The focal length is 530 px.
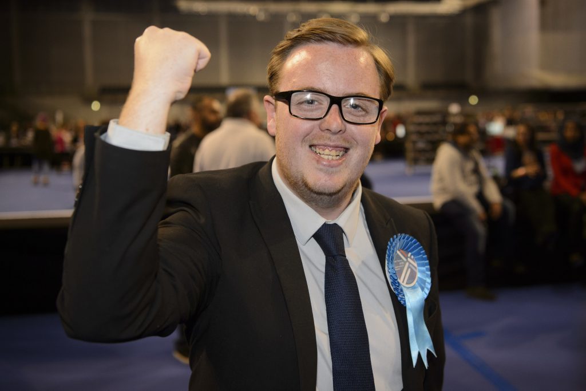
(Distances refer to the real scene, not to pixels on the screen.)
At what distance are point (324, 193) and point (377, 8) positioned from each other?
21132 mm

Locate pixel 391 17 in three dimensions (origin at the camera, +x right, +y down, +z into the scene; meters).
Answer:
(4.24, -7.65, 22.97)

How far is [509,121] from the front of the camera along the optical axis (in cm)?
1509

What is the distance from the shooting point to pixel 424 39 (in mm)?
22969

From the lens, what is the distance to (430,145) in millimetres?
14047

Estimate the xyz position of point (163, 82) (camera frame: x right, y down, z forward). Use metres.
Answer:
(-0.20, -0.17, 0.83)

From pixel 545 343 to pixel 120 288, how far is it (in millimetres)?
3805

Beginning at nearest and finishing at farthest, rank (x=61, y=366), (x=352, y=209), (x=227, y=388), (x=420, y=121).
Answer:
(x=227, y=388) < (x=352, y=209) < (x=61, y=366) < (x=420, y=121)

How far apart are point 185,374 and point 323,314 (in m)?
2.50

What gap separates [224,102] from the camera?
67.9ft

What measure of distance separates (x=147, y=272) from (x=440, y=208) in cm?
428

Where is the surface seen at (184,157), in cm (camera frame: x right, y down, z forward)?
(-71, -25, 349)

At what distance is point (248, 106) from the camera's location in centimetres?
355

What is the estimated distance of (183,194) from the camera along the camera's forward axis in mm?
1153

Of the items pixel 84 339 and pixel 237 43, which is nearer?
pixel 84 339

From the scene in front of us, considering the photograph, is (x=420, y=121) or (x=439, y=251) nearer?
(x=439, y=251)

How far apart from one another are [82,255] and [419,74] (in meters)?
24.0

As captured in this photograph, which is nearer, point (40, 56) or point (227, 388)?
point (227, 388)

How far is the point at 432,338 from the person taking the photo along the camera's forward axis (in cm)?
135

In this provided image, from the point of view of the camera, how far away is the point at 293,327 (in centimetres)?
108

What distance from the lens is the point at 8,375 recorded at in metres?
3.36

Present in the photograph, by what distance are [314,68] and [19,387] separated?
2.99 meters

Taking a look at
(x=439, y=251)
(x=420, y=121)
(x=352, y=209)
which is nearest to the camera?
(x=352, y=209)
